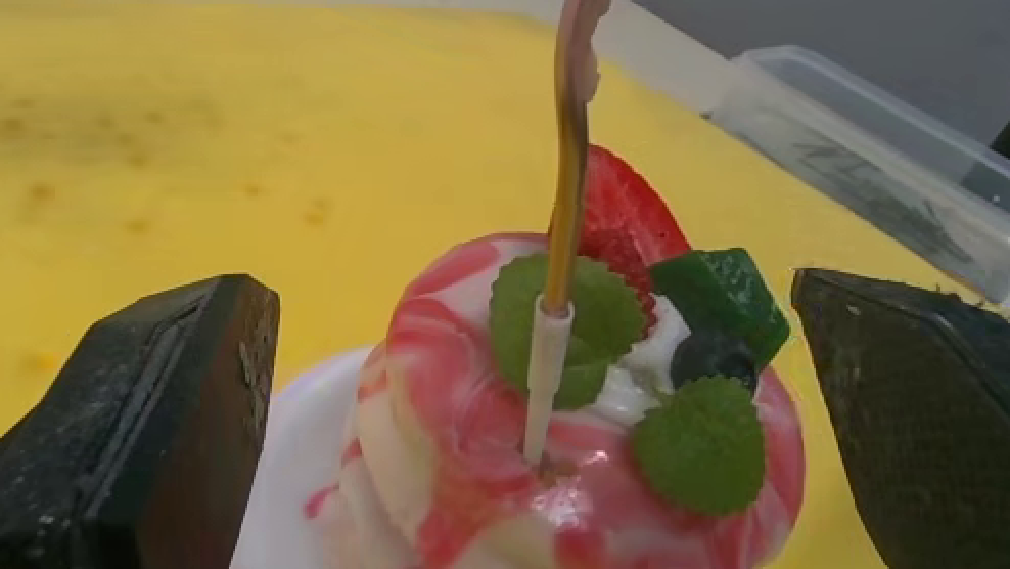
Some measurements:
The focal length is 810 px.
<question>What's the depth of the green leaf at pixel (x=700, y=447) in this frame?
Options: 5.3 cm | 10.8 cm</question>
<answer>10.8 cm</answer>
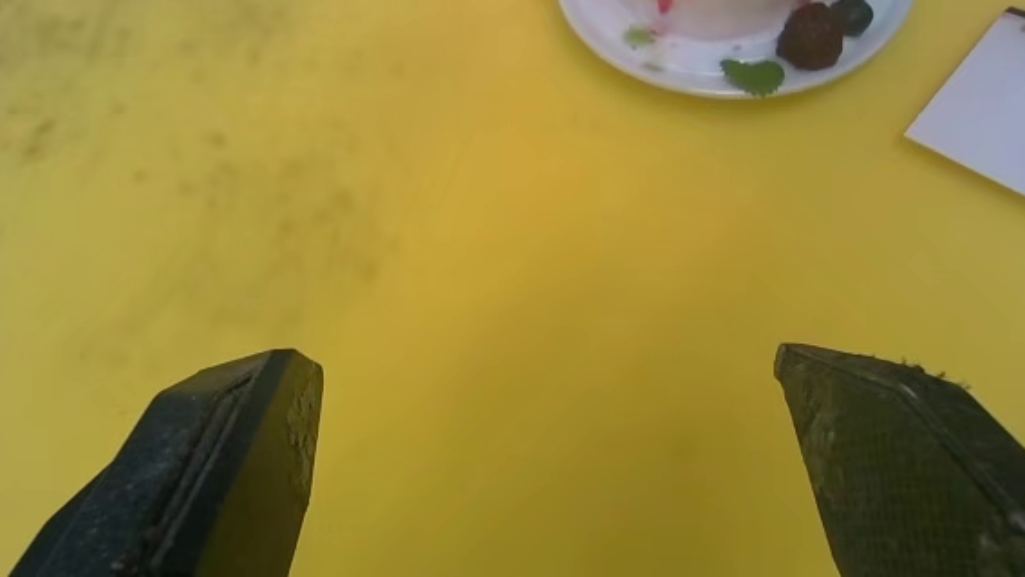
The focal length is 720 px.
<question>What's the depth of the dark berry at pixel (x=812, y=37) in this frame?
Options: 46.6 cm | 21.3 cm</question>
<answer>21.3 cm</answer>
